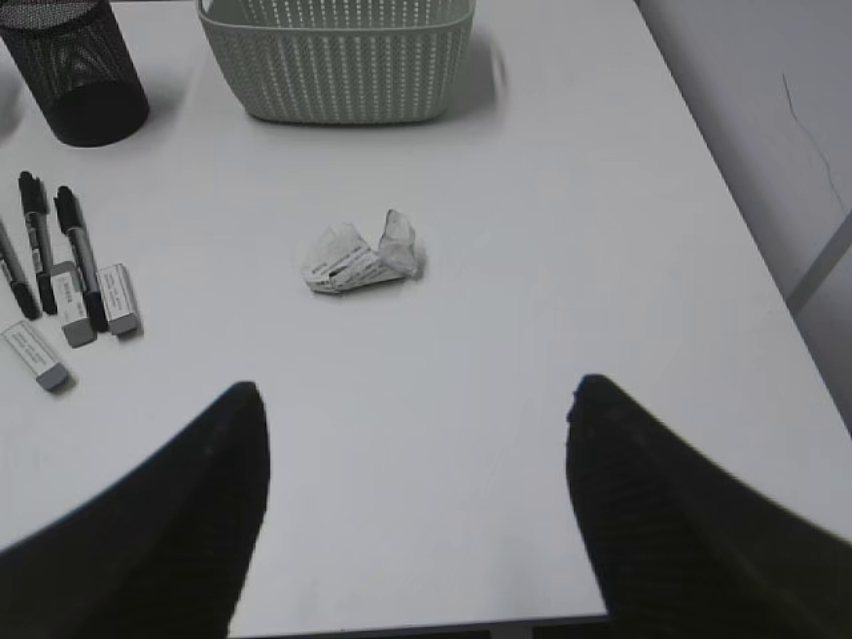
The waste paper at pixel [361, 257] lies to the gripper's left.
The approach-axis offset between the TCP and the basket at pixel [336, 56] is 39.7 cm.
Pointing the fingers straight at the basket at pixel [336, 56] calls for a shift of 5.4 cm left and 3.5 cm up.
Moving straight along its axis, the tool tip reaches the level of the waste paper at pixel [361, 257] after 29.3 cm.
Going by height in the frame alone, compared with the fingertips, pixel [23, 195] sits higher.
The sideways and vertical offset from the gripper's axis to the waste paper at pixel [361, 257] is 3.4 cm left and 7.8 cm down.
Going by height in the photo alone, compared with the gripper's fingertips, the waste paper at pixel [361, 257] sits higher.
